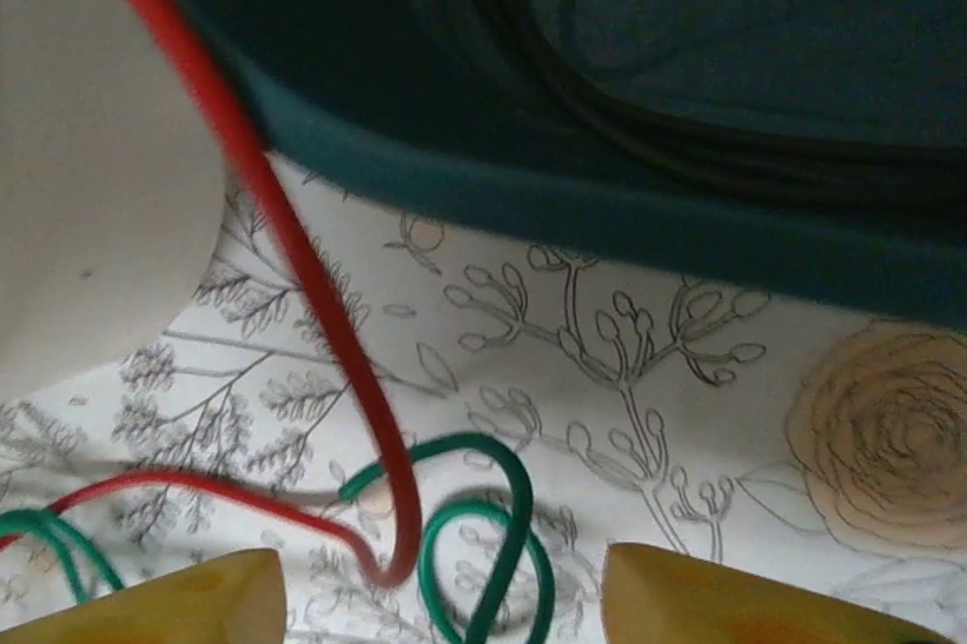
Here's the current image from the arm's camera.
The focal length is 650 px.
Quick check: is the teal tray seen at (349, 40) on the right side of the gripper? Write 1 for yes and 0 for no.
=> 0
To place the teal tray seen at (349, 40) at the white bowl seen at (62, 174), which direction across the image would it travel, left or right?
=> Left
On screen, relative to the teal tray seen at (349, 40), is the white bowl seen at (62, 174) up or down?
=> Down
